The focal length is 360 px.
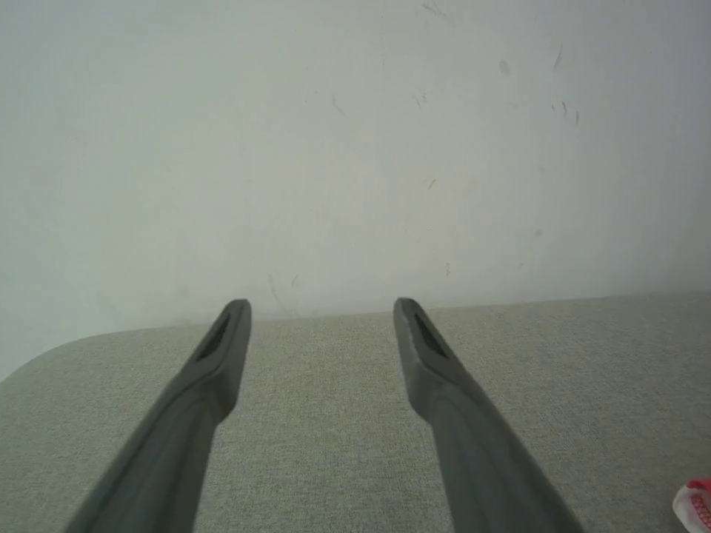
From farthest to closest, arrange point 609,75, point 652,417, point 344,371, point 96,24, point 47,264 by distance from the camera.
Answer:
point 47,264 → point 609,75 → point 96,24 → point 344,371 → point 652,417

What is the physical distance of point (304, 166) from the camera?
0.467 meters

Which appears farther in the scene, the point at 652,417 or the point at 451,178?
the point at 451,178

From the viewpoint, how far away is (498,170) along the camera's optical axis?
1.625 feet

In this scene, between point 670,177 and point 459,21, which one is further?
point 670,177

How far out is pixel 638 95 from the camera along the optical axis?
0.459 meters

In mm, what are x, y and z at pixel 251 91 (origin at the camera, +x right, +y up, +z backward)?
(-125, 210, -418)

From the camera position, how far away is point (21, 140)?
42.3 centimetres

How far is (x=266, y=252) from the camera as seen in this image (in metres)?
0.530

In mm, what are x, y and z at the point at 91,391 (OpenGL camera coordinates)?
(-263, -126, -341)

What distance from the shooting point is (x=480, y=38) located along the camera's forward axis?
41.0 centimetres

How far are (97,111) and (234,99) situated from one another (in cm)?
17.3

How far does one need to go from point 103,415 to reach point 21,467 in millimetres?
66

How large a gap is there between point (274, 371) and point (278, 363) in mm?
12

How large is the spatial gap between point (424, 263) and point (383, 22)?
324 mm

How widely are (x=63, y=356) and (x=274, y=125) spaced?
37.9cm

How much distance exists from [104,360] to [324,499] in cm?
32.1

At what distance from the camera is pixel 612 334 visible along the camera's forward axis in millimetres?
334

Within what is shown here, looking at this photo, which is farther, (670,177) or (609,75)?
(670,177)

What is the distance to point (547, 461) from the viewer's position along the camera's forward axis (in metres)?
0.225

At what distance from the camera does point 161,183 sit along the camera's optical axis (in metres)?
0.464

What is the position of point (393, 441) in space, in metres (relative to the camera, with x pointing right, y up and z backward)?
(0.026, -0.120, -0.250)

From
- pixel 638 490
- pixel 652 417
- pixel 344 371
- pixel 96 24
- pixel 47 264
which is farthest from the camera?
pixel 47 264
